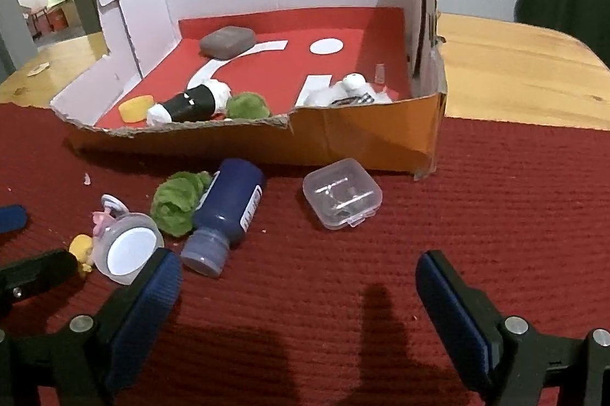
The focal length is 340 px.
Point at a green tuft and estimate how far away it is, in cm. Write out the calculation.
Pixel: (248, 106)
Endpoints: (226, 106), (267, 105)
Span in the image = sqrt((267 - 226)^2 + (106 - 105)^2) = 41 px
True span ≈ 2.5 cm
Depth = focal length * true span / span in the image = 340 * 2.5 / 41 = 20.7 cm
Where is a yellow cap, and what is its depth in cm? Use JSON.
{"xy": [135, 108], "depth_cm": 24.0}
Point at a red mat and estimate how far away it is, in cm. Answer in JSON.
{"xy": [520, 207], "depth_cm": 15.4}
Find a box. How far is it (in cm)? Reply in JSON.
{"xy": [354, 136], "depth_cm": 15.9}
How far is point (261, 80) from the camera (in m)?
0.268
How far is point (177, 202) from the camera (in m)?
0.154
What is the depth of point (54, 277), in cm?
12.1
